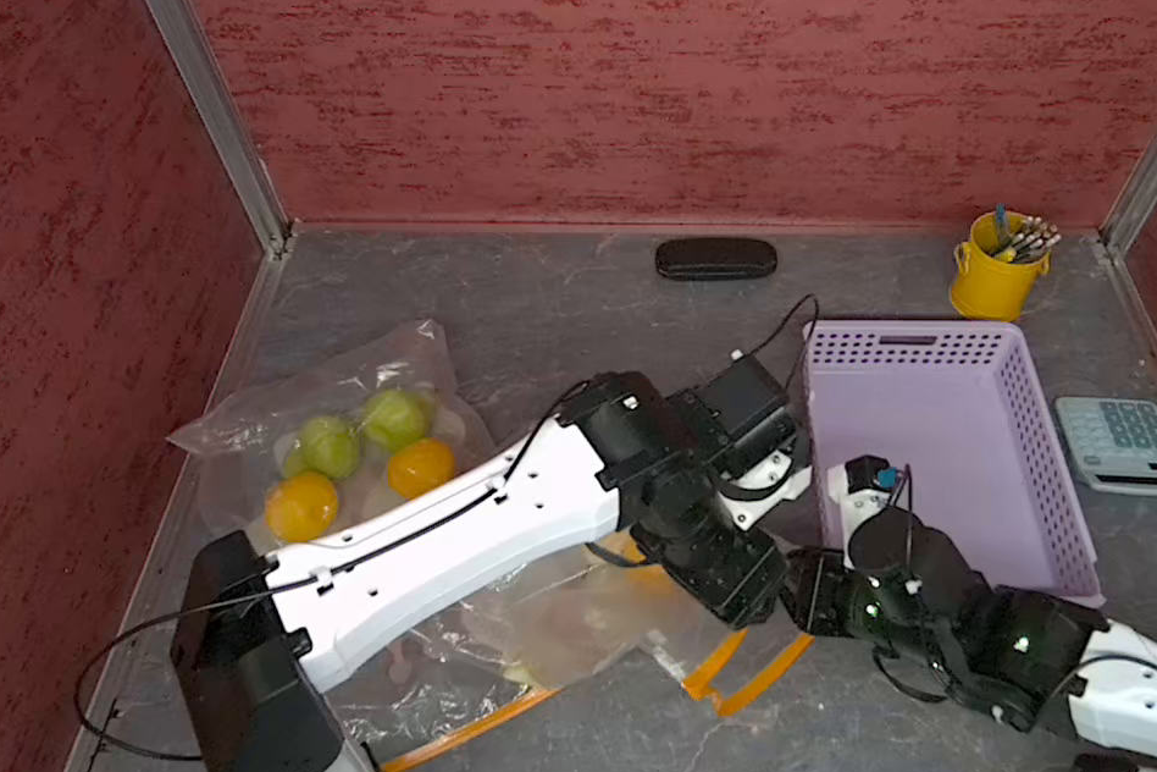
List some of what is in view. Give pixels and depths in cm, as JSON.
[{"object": "black glasses case", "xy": [680, 255], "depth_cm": 118.5}, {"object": "grey desk calculator", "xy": [1119, 446], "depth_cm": 99.8}, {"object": "pens in cup", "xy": [1019, 238], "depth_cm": 99.4}]
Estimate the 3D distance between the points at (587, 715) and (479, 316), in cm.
51.9
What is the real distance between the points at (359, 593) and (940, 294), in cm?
90.8
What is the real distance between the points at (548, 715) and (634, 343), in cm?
45.9
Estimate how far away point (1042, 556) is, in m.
0.930
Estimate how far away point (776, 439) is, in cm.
58.9
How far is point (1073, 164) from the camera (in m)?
1.175
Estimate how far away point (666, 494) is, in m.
0.515
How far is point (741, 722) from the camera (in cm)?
82.9
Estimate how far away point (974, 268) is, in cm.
108.1
